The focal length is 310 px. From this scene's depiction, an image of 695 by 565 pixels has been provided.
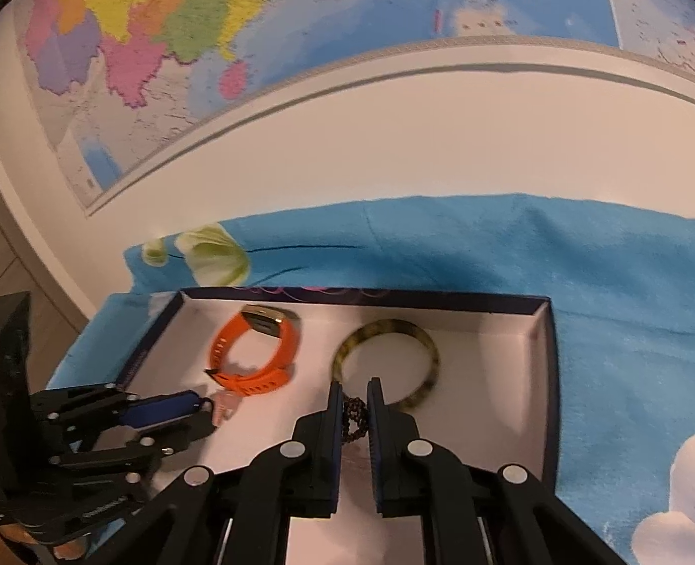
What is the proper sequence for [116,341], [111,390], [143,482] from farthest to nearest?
1. [116,341]
2. [111,390]
3. [143,482]

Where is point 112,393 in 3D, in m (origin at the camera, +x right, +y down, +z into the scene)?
(-0.169, 0.073, 0.163)

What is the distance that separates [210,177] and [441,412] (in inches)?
11.67

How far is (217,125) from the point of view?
0.238 m

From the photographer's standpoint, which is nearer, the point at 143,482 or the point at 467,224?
the point at 143,482

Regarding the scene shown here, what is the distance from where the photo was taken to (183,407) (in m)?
0.176

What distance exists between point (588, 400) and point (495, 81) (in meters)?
0.188

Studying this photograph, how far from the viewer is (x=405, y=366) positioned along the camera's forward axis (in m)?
0.166

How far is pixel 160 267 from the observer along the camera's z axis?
396mm

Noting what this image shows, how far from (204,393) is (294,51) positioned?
0.254 metres

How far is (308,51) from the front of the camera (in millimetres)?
171

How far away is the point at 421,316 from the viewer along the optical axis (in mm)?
174

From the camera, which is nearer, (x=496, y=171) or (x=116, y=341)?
(x=496, y=171)

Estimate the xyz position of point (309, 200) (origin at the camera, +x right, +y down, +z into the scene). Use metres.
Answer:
(-0.033, -0.072, 0.264)

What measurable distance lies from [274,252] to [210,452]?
7.34 inches

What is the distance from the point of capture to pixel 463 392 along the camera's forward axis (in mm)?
143

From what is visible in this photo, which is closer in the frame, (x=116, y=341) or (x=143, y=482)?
(x=143, y=482)

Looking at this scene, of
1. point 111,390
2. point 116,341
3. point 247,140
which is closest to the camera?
point 111,390

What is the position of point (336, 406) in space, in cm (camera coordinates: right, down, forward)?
(-0.4, 4.1, 9.6)

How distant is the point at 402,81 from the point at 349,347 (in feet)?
0.574

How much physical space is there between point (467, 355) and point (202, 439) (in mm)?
174

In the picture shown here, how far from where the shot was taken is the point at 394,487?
0.064 metres

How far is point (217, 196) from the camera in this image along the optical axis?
11.88 inches
